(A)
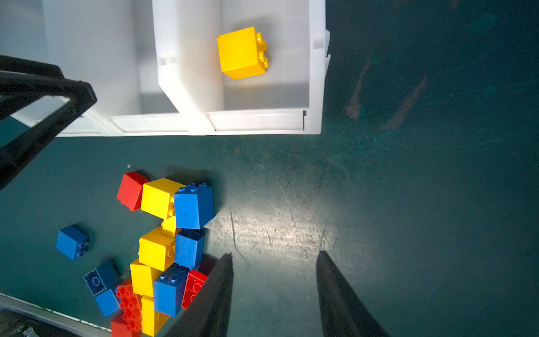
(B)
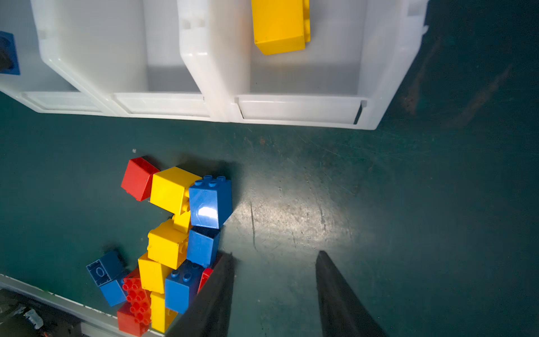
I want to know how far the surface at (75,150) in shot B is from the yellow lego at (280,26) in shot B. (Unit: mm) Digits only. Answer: 309
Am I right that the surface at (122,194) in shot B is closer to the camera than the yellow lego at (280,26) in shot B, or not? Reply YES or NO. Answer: NO
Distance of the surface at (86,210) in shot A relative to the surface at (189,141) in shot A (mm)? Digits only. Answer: 218
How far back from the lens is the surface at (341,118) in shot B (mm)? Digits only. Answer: 142
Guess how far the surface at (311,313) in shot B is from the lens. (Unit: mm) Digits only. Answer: 218
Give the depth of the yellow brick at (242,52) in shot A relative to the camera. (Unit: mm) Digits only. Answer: 180
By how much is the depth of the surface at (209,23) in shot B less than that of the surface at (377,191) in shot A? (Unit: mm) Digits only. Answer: 87
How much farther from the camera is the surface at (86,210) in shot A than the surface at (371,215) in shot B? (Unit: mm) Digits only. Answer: 114
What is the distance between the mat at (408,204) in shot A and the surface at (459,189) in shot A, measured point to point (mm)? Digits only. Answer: 45
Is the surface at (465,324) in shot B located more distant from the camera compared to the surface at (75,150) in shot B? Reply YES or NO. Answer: NO
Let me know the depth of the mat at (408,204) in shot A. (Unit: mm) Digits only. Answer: 191
